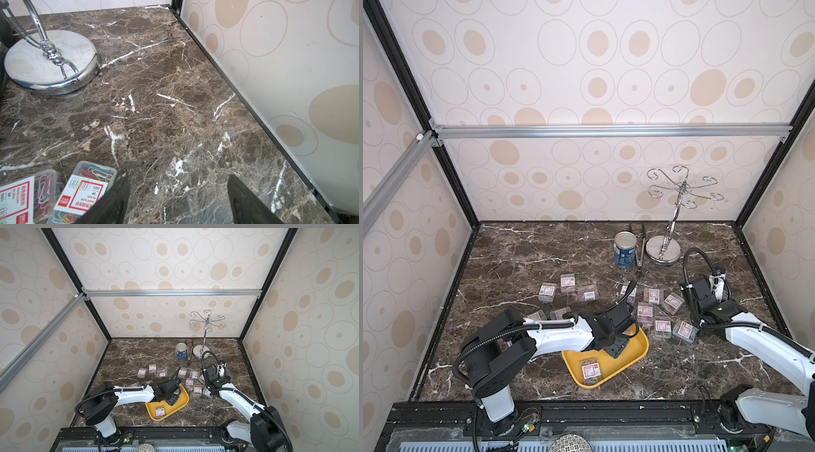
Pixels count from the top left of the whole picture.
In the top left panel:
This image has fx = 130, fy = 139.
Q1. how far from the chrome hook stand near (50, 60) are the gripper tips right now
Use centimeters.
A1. The chrome hook stand near (50, 60) sits 30.6 centimeters from the gripper's fingertips.

